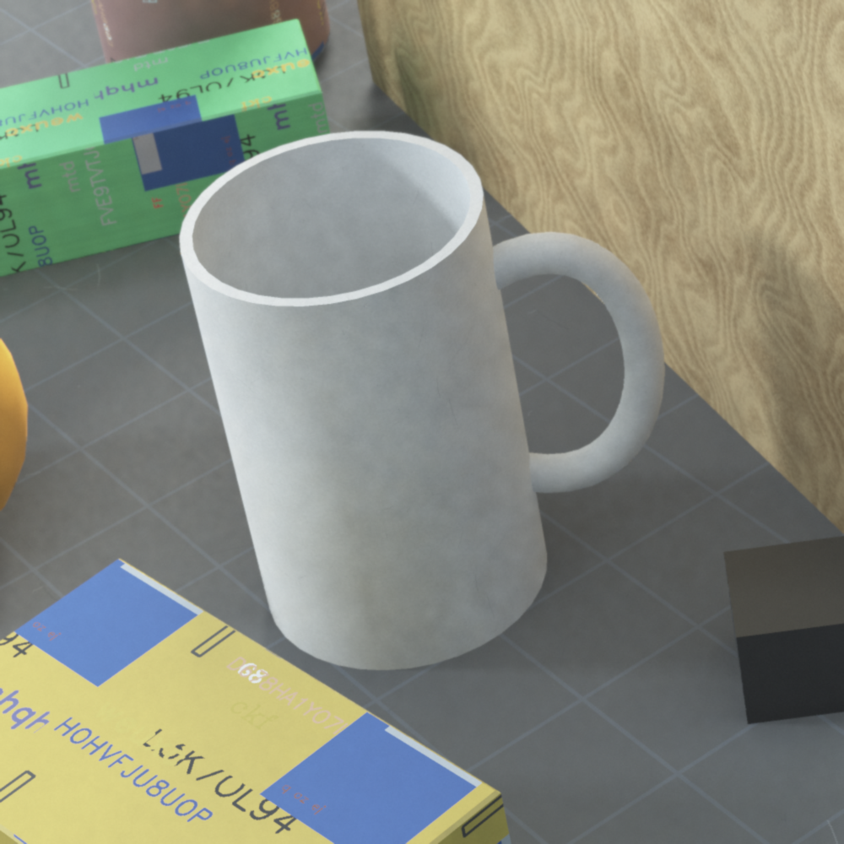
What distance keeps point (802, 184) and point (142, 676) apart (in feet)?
0.629

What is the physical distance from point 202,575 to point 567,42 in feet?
0.560

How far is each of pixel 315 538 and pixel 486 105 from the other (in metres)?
0.201

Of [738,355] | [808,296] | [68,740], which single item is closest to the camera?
[68,740]

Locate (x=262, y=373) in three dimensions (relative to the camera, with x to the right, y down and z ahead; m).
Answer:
(-0.037, -0.011, 0.727)

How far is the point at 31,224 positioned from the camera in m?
0.936

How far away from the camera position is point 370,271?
0.787m

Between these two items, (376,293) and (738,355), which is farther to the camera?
(738,355)

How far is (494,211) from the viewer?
3.054 feet

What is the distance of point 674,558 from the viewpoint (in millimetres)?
792

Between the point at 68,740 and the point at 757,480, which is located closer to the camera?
the point at 68,740

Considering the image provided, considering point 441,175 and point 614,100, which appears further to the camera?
point 614,100

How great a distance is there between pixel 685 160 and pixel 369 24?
218 millimetres

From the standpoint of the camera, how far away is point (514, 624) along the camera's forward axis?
782mm

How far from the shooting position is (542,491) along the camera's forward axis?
0.783m

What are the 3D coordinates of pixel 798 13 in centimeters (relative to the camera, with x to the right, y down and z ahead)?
(8.3, -9.1, 69.5)

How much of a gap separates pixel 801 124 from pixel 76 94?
30.2cm

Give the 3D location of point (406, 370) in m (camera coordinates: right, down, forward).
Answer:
(-0.004, -0.012, 0.724)

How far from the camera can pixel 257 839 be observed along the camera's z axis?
2.082ft

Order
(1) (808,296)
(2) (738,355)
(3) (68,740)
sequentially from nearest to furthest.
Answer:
(3) (68,740) < (1) (808,296) < (2) (738,355)

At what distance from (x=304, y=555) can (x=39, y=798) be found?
0.127 metres

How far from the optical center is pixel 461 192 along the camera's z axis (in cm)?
75.0

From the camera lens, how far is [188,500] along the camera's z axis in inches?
33.20
